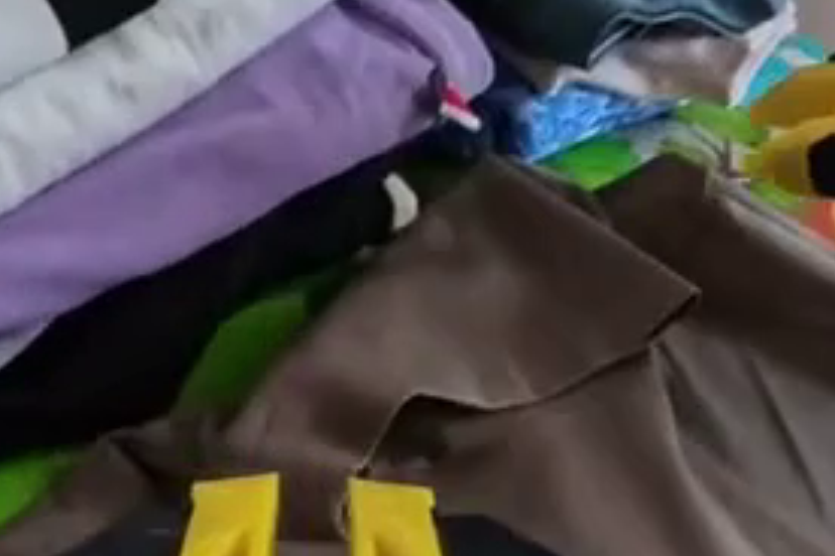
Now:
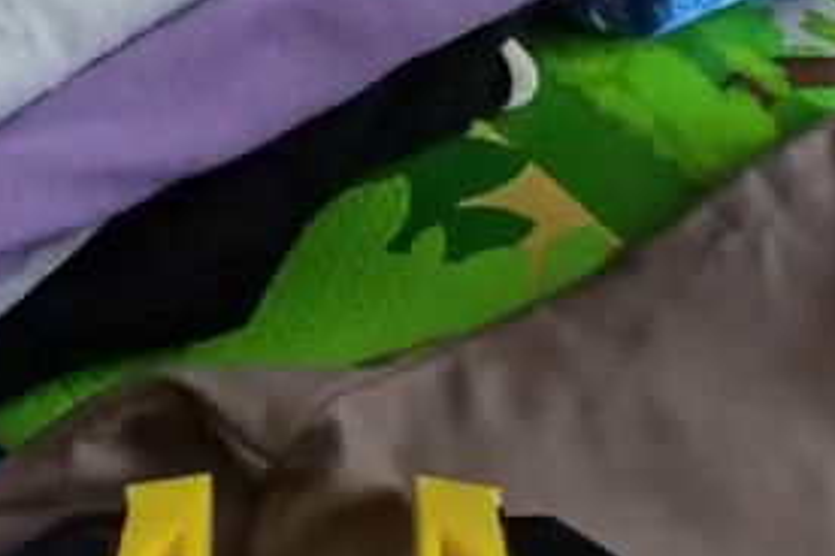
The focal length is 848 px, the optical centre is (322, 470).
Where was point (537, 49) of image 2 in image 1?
[414, 180]
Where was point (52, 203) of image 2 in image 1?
[10, 302]
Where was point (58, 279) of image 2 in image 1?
[12, 369]
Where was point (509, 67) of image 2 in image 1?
[391, 197]
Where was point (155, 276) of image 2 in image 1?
[94, 367]
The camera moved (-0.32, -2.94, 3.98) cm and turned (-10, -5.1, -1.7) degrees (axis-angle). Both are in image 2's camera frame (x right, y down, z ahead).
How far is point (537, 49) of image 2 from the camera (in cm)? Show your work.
Same point in image 1: (414, 180)
Lens distortion: too large to triangulate
Depth by eye ≈ 33.9 cm
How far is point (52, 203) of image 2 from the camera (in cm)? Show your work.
Same point in image 1: (10, 302)
Lens distortion: too large to triangulate
Depth by eye ≈ 19.6 cm
